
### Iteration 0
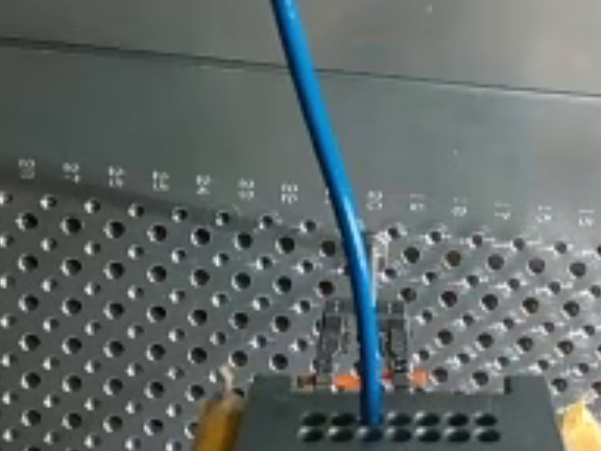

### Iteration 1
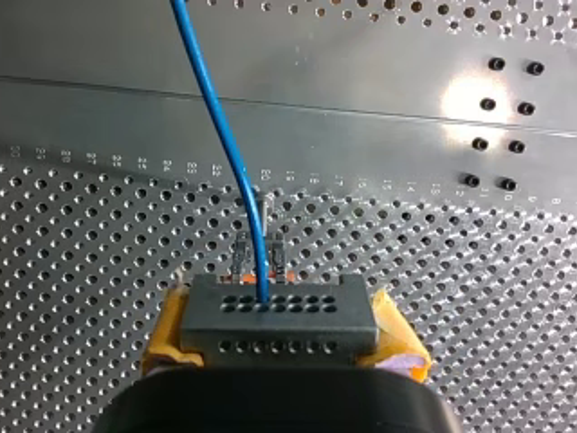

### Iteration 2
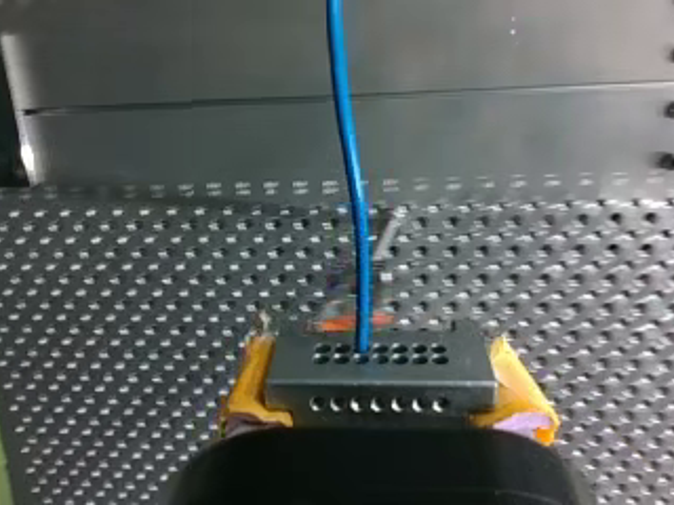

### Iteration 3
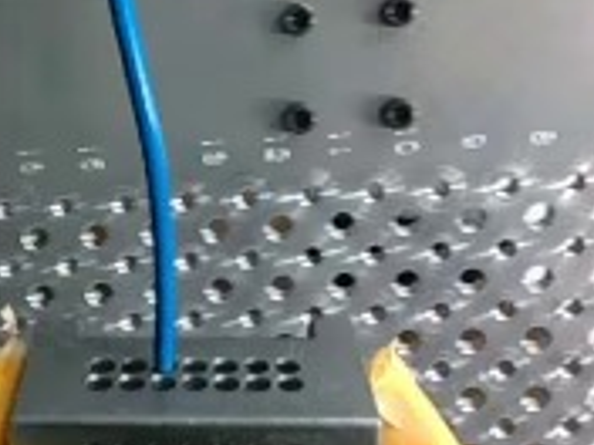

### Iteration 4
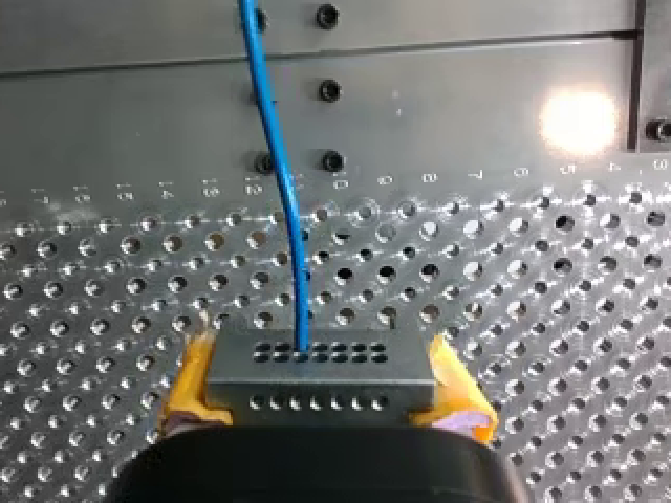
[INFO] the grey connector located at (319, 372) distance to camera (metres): 0.112
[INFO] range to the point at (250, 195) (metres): 0.290
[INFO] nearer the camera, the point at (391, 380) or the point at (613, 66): point at (391, 380)
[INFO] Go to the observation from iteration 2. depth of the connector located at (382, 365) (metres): 0.114
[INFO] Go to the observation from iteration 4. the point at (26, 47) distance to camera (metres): 0.276
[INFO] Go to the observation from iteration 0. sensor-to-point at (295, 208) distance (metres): 0.443
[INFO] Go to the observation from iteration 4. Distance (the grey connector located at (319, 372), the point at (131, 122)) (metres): 0.209
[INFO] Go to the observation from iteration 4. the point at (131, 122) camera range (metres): 0.283
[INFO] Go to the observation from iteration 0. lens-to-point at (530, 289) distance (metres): 0.444
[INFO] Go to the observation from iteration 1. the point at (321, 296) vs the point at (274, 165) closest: point at (321, 296)
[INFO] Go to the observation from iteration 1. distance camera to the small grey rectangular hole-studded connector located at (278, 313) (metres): 0.114
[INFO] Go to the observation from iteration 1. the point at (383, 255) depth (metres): 0.464
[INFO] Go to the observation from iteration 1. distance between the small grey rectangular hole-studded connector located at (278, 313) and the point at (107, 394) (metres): 0.436
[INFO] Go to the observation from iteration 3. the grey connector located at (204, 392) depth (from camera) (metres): 0.114
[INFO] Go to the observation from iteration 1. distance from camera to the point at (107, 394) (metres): 0.491
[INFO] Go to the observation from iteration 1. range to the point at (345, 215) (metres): 0.453
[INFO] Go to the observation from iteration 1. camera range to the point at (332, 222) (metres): 0.454
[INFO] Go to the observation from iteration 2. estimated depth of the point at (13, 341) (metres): 0.504
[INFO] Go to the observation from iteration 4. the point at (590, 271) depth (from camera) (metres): 0.297
